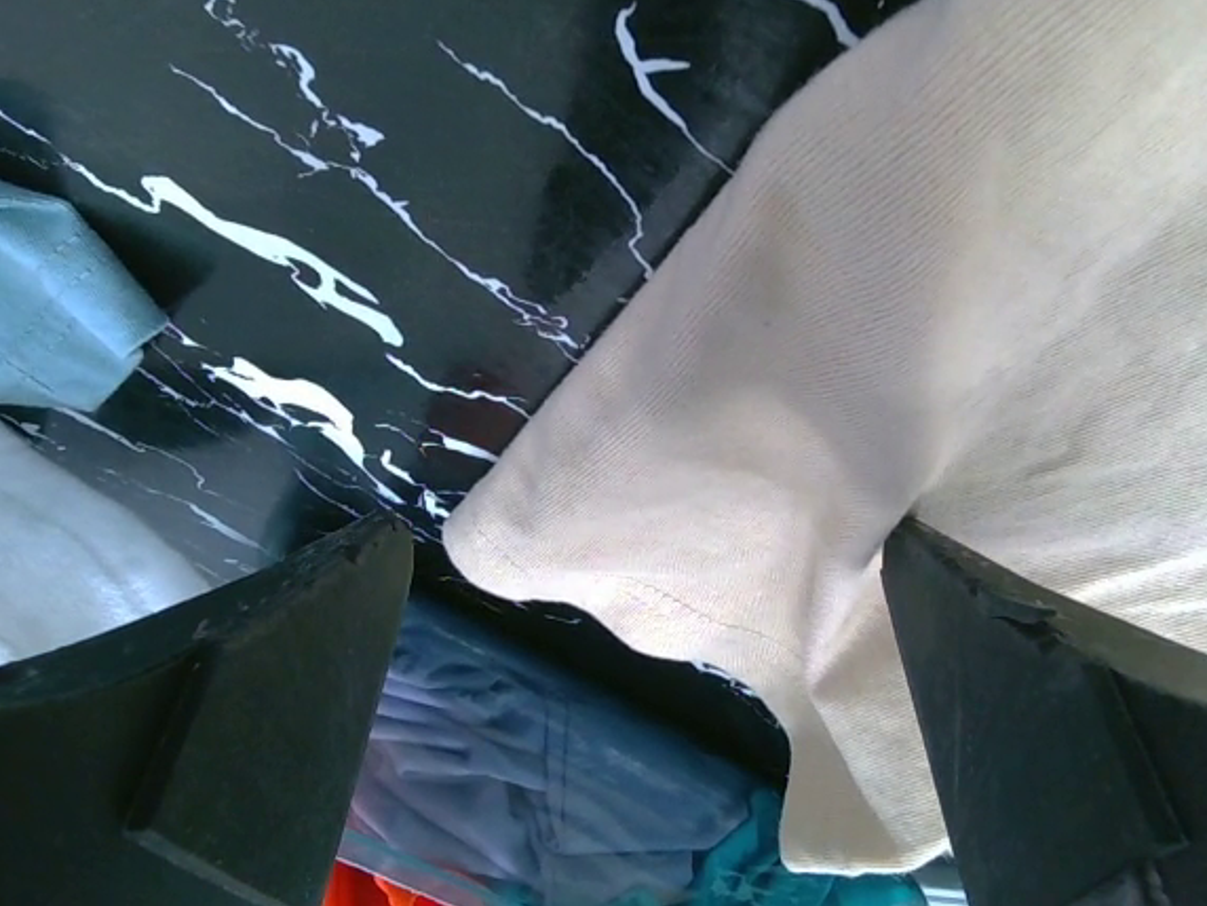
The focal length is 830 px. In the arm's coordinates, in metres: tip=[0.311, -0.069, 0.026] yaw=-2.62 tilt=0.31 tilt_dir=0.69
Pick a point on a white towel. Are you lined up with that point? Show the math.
White towel: pixel (1003, 290)
Where the gripper would land: (656, 504)
Gap right in the picture ≈ 0.042 m
Gap up in the picture ≈ 0.060 m
Picture right, in the arm's axes = (cos(yaw), sin(yaw)) = (cos(-2.62), sin(-2.62)) = (-0.867, -0.498)
Picture up, in the arm's axes = (-sin(yaw), cos(yaw)) = (0.498, -0.867)
Move = gap right · picture right + gap up · picture up = 0.042 · (-0.867, -0.498) + 0.060 · (0.498, -0.867) = (-0.007, -0.073) m
Target = tip + move = (0.311, -0.069) + (-0.007, -0.073) = (0.304, -0.142) m
Length of the move = √((-0.007)² + (-0.073)²) = 0.073 m
Lined up (within 0.02 m)? 0.073 ≥ 0.02, so no
